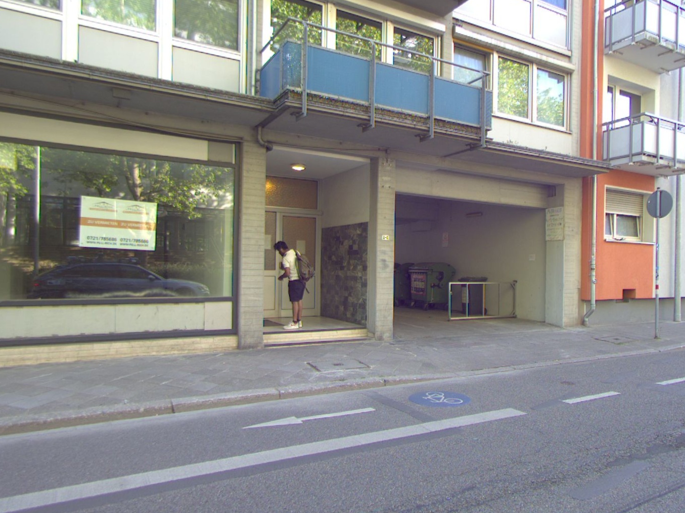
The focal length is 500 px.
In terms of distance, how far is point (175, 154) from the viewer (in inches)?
311

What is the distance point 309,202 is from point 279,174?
100cm

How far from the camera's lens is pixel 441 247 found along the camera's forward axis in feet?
53.0

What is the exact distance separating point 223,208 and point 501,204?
8.20m

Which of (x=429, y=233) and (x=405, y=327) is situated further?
(x=429, y=233)

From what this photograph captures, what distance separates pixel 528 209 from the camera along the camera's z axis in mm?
12925

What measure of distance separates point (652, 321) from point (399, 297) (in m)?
7.89

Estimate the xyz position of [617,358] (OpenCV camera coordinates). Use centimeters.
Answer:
(468, 168, 818)

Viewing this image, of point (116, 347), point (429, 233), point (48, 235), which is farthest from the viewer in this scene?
point (48, 235)

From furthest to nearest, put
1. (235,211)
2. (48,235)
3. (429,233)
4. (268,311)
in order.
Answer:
(48,235) > (429,233) > (268,311) > (235,211)

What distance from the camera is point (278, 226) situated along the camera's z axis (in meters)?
11.1

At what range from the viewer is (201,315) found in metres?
8.12

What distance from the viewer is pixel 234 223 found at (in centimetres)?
832

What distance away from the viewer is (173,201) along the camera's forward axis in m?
14.0

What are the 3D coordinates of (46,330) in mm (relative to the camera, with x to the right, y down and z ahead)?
(-4114, 997, 7209)

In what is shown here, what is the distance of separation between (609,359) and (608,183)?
5.88 m

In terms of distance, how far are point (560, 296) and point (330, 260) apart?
568cm

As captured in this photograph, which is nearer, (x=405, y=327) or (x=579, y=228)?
(x=405, y=327)

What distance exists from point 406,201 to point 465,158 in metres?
5.55

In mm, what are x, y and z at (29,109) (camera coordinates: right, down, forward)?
(-4220, -1913, 7042)

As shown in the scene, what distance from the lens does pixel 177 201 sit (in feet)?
44.4

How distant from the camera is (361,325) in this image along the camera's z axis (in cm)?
963

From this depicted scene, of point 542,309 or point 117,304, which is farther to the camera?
point 542,309
